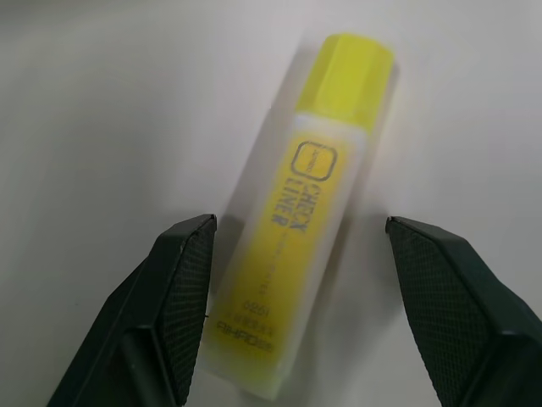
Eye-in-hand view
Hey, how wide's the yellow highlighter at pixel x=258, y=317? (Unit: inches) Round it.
I'd put it at 1 inch.
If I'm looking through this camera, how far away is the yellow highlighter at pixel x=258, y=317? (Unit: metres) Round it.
Estimated at 0.08 metres.
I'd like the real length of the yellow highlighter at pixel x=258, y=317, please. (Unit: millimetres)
I'd guess 105 millimetres.
